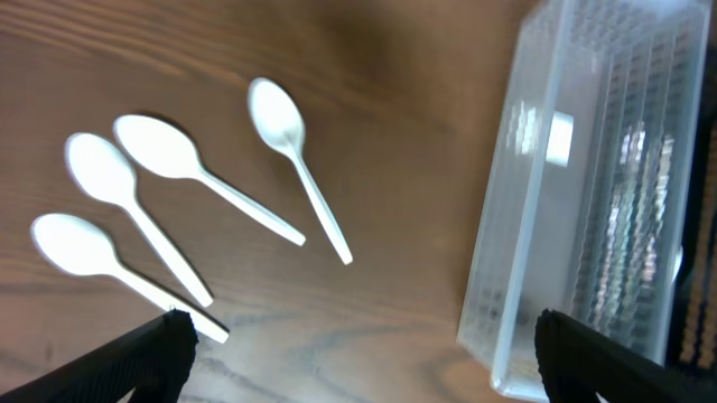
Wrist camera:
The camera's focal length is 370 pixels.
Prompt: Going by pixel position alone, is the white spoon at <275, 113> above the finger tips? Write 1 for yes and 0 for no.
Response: 1.

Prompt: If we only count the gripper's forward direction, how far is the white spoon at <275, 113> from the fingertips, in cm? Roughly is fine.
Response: Approximately 24 centimetres.

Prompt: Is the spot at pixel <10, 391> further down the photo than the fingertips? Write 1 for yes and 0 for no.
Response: 1.

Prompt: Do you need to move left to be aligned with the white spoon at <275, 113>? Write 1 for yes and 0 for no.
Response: 1

